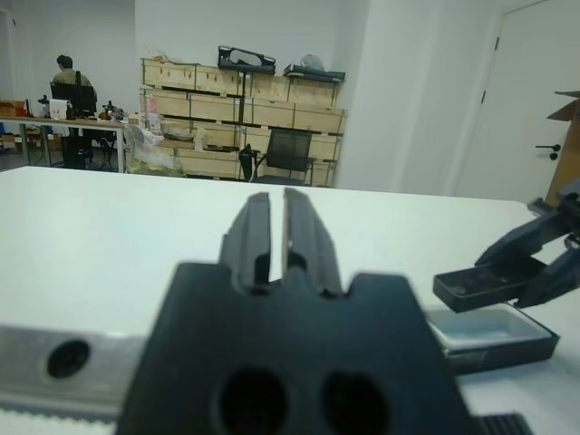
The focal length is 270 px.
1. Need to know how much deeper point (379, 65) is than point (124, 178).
Around 180.8 centimetres
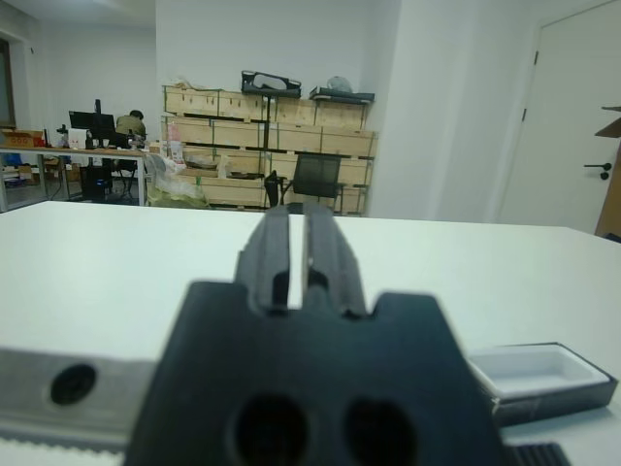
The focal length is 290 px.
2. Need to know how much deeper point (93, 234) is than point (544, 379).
Around 24.1 centimetres
